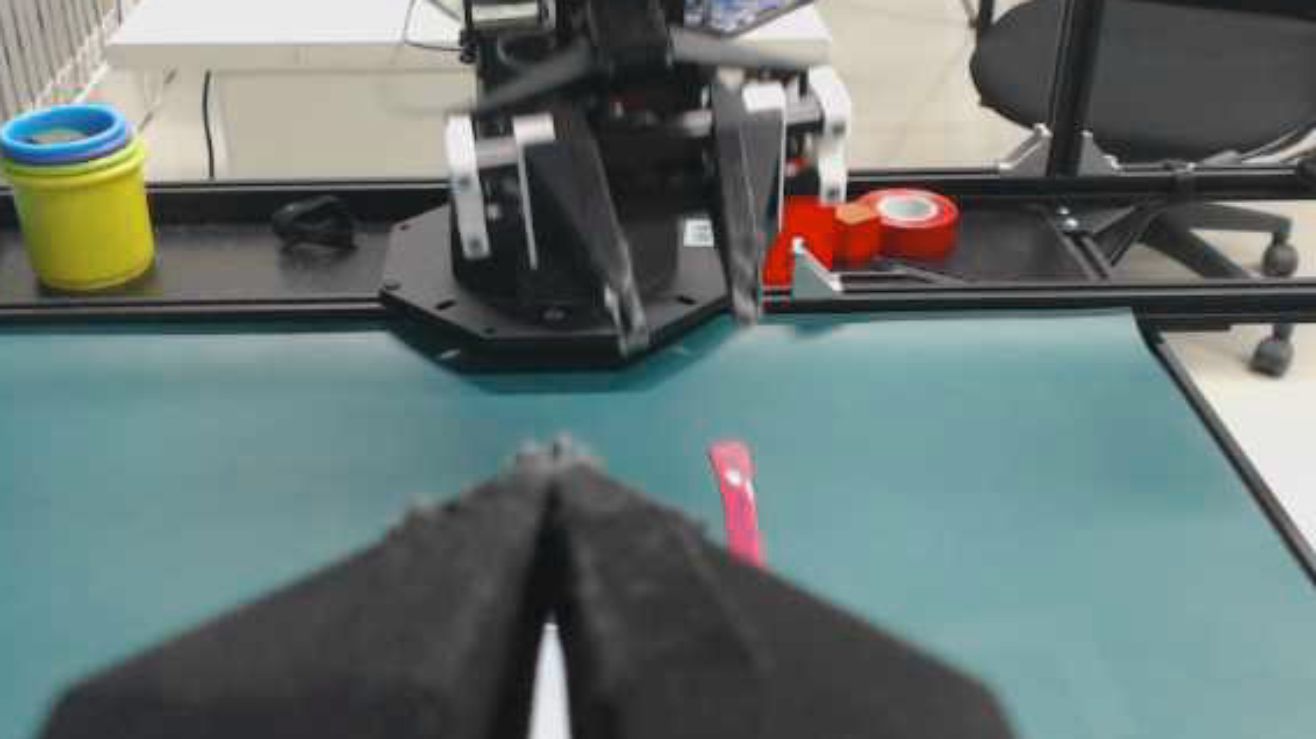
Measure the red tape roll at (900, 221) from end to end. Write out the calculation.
Real size ≈ 4.5 cm
Opposite edges: (880, 225), (956, 225)
Apparent size = 956 − 880 = 76 px
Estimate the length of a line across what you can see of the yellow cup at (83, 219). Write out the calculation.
Real size ≈ 6.9 cm
Opposite edges: (24, 230), (148, 209)
Apparent size = √((148 − 24)² + (230 − 209)²) = 126 px
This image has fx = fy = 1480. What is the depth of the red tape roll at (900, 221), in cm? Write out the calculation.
Distance from the camera = focal length × real size / apparent size = 1480 × 4.5 / 76 = 87.6 cm
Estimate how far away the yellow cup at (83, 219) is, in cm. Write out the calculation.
Distance from the camera = focal length × real size / apparent size = 1480 × 6.9 / 126 = 81.0 cm
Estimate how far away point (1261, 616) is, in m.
0.59
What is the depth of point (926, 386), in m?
0.74
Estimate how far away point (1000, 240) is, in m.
0.90
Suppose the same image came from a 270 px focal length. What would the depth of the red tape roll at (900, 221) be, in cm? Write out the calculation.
Distance from the camera = focal length × real size / apparent size = 270 × 4.5 / 76 = 16.0 cm
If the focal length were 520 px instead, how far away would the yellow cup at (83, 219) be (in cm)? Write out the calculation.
Distance from the camera = focal length × real size / apparent size = 520 × 6.9 / 126 = 28.5 cm
